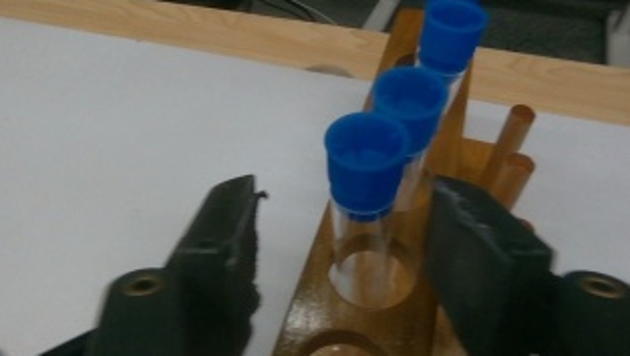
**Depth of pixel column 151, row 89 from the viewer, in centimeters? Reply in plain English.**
The depth of pixel column 151, row 89 is 30.6 cm.

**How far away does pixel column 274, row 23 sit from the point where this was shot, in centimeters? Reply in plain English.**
The distance between the lens and pixel column 274, row 23 is 40.2 cm.

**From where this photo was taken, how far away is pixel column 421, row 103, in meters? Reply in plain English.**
The depth of pixel column 421, row 103 is 0.091 m.

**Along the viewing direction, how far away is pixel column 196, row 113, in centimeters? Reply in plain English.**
Looking through the camera, pixel column 196, row 113 is about 28.7 cm away.

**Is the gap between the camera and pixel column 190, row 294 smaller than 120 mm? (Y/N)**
Y

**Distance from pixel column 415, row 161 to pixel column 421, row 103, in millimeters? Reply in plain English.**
Pixel column 421, row 103 and pixel column 415, row 161 are 13 mm apart.

